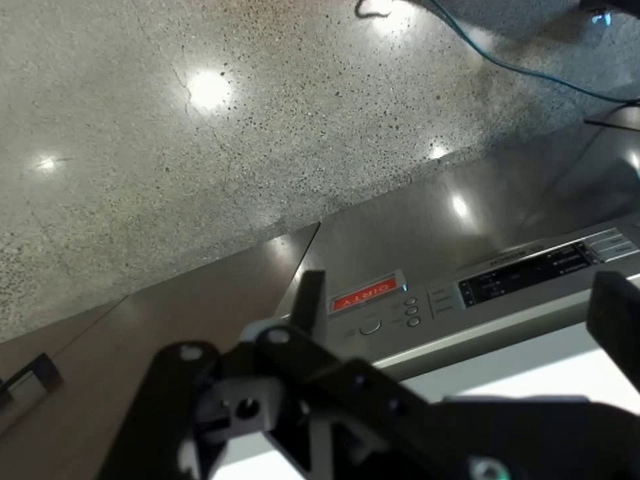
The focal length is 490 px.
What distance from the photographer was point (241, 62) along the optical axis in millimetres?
1135

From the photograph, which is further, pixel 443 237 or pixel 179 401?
pixel 443 237

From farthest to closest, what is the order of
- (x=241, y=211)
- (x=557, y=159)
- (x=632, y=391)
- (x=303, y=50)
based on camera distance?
(x=241, y=211) > (x=303, y=50) > (x=557, y=159) > (x=632, y=391)

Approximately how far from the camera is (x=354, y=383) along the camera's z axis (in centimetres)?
9.1

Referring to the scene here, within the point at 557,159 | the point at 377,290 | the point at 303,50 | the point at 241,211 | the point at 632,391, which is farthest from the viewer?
the point at 241,211

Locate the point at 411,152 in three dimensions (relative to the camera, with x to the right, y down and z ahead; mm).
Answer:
(216, -206, 1136)

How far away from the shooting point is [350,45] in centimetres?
108.8

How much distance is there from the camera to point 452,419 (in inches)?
3.15

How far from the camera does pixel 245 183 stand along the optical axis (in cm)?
121.7

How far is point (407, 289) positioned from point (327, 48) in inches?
29.41

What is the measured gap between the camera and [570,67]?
1031 mm

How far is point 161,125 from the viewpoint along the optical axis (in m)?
1.207

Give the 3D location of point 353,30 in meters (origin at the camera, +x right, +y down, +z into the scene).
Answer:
(0.074, -0.463, 1.078)

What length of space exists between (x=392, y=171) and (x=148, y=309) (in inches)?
24.12

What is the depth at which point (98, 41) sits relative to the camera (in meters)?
1.172

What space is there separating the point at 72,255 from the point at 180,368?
138.0cm

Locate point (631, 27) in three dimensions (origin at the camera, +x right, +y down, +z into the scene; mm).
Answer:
(663, -454, 993)

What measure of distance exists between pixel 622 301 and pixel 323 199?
107.6 cm

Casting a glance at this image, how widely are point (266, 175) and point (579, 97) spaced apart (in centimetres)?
74.0

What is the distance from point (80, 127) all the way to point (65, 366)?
62.4 centimetres

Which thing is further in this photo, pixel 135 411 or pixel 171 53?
pixel 171 53

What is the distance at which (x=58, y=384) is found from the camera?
0.796 meters

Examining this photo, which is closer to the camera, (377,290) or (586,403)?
(586,403)
